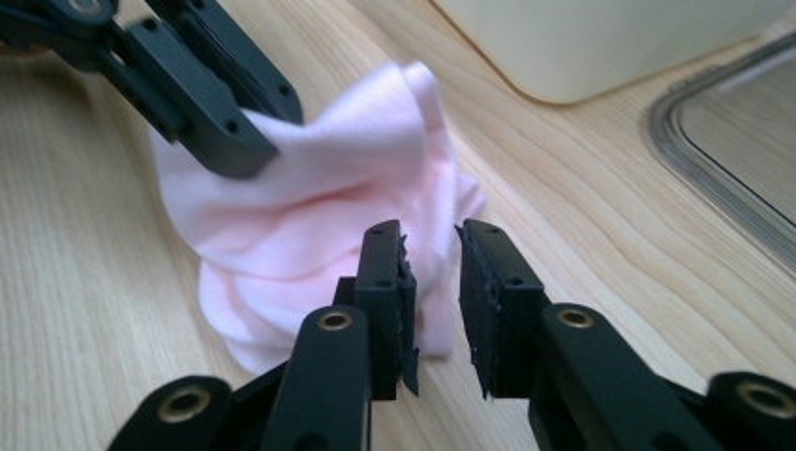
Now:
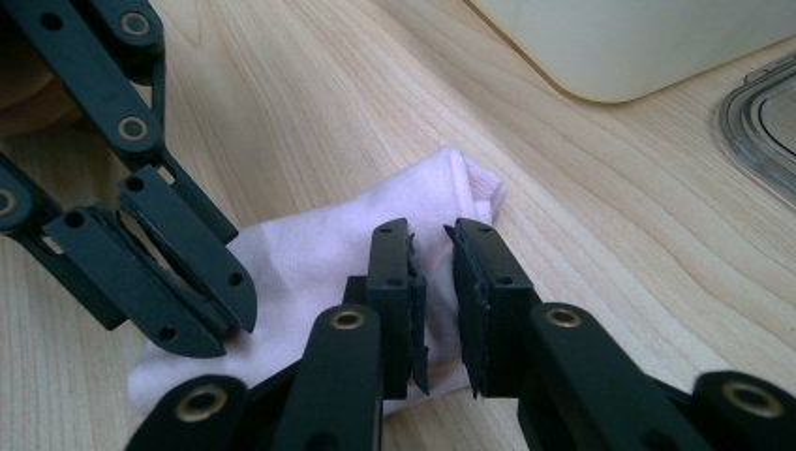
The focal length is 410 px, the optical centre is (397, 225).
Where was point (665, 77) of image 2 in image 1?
[604, 83]
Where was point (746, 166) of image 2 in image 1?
[667, 161]
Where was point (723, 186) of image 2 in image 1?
[648, 177]
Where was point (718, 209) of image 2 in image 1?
[643, 196]
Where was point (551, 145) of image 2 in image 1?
[507, 139]
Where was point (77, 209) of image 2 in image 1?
moved
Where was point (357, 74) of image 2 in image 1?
[336, 69]
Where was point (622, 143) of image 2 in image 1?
[567, 139]
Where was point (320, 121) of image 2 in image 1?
[302, 111]
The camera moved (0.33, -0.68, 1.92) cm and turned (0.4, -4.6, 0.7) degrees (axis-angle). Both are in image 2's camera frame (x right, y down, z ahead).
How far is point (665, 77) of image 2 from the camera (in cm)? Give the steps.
Match in image 1: (604, 83)
Lens distortion: small
Without the rotation = (604, 83) rotated by (-0.4, 4.6, -0.7) degrees = (645, 77)
Parallax in x = 645 - 665 = -20 px
Pixels from centre = 645 - 397 = 248 px
Depth = (focal length * move right - pixels from centre * move ahead) / parallax = (410 * 0.33 - 248 * 1.92) / (-20) = (135.3 - 476.16) / (-20) = -340.86 / (-20) = 17.0 cm
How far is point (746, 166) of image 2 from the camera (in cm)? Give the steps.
Match in image 1: (667, 161)
Lens distortion: small
Without the rotation = (667, 161) rotated by (-0.4, 4.6, -0.7) degrees = (716, 157)
Parallax in x = 716 - 746 = -30 px
Pixels from centre = 716 - 397 = 319 px
Depth = (focal length * move right - pixels from centre * move ahead) / parallax = (410 * 0.33 - 319 * 1.92) / (-30) = (135.3 - 612.48) / (-30) = -477.18 / (-30) = 15.9 cm
